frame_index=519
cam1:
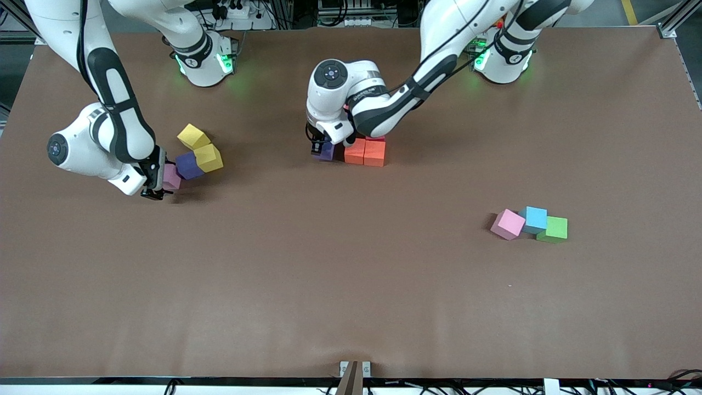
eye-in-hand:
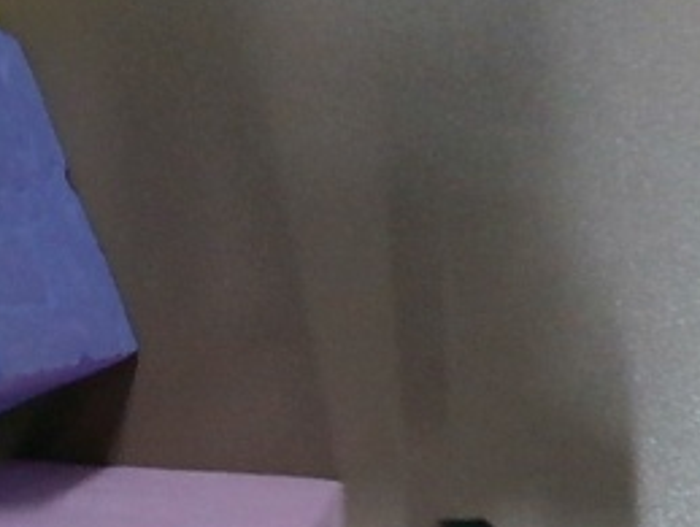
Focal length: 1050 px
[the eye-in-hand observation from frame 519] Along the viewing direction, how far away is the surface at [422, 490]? Around 6.8in
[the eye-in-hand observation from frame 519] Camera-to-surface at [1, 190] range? Around 5.5in
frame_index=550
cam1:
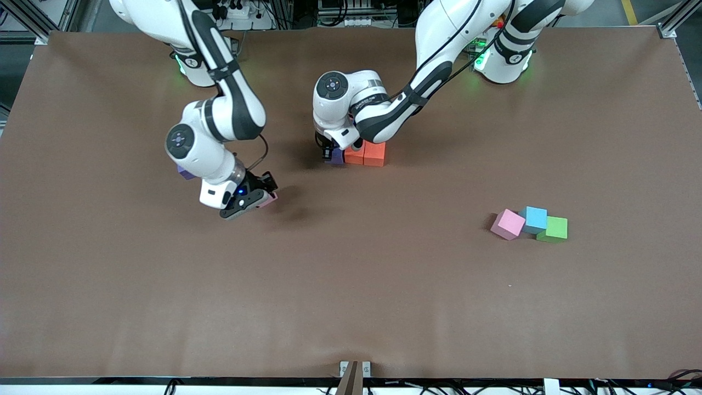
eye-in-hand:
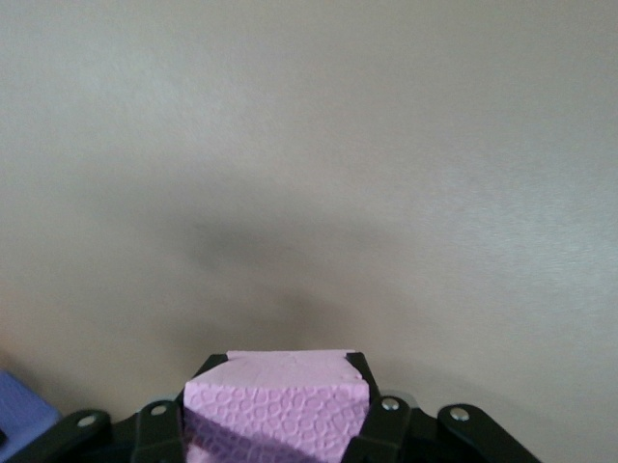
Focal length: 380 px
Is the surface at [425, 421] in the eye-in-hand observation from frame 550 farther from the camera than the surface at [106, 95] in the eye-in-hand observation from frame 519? No
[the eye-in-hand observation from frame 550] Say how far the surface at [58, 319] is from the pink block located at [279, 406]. Around 9.7in
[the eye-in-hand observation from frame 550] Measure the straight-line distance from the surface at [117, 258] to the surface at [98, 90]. Around 4.9in
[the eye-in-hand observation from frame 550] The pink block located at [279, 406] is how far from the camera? Around 4.2in
